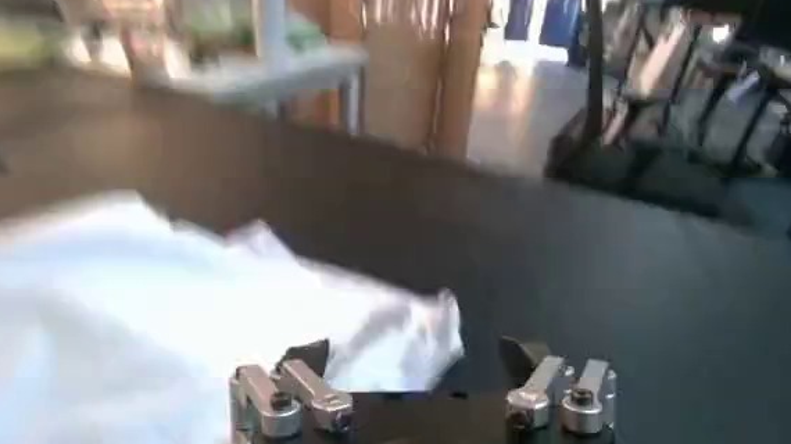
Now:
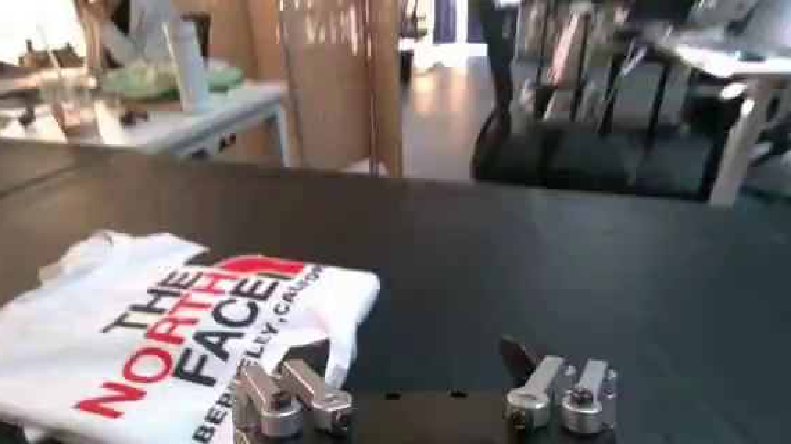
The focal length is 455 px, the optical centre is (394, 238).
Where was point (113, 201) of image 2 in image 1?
[174, 148]
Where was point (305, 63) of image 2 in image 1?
[379, 35]
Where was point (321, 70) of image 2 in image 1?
[392, 46]
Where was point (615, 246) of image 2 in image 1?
out of view
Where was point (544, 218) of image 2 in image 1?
[708, 263]
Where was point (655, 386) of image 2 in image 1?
out of view
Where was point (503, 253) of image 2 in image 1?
[662, 302]
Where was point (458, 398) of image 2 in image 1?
on the gripper
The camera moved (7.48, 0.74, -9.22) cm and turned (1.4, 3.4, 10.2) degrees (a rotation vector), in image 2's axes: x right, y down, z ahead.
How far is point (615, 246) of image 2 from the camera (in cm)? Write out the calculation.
Same point in image 1: out of view, so can't triangulate
Depth by eye ≈ 41.9 cm
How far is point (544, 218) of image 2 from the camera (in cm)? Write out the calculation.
Same point in image 1: (708, 263)
Lens distortion: small
With the camera's turn undone = (708, 263) rotated by (-1.4, -3.4, -10.2) degrees = (670, 221)
Parallax in x = 670 − 544 = 126 px
Pixels from centre = 670 − 394 = 276 px
Depth = (focal length × move right − pixels from centre × move ahead) / parallax = (455 × 7.48 − 276 × (-9.22)) / 126 = (3403.4 − (-2544.72)) / 126 = 5948.12 / 126 = 47.2 cm
